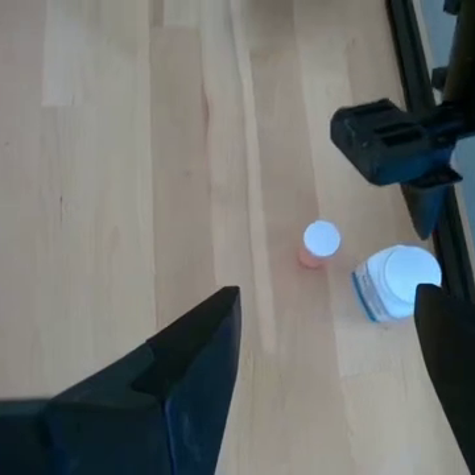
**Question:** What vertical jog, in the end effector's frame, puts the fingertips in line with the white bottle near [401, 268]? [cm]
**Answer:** The gripper should go 6.5 centimetres down.

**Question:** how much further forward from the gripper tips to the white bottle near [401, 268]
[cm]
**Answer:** 16.5 centimetres from the fingertips.

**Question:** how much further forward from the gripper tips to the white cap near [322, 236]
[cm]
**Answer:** 19.4 centimetres from the fingertips.

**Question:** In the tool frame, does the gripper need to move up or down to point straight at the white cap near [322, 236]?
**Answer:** The gripper should go down.

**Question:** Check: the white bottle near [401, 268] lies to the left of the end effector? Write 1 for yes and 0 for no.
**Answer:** 0

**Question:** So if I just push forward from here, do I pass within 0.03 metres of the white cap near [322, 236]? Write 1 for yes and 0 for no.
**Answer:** 0

